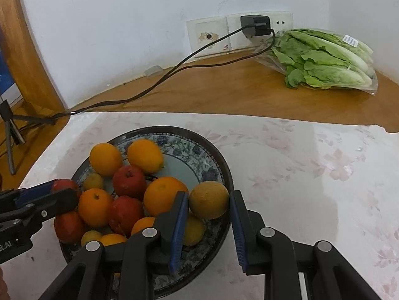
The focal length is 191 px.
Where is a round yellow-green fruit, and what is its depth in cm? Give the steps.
Pixel: (208, 201)
Edges: (209, 181), (209, 220)
Size in the image = 220 - 181 = 39 px
Physical size ≈ 2.5 cm
Depth = focal length * physical size / size in the image = 191 * 2.5 / 39 = 12.2 cm
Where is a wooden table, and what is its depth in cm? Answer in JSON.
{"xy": [240, 91], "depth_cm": 28.0}
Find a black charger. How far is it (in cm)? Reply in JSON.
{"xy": [255, 25], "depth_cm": 30.1}
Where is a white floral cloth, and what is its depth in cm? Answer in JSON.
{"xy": [317, 187], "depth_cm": 14.8}
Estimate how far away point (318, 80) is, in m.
0.261
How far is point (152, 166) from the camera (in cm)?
16.3
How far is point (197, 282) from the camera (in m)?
0.111
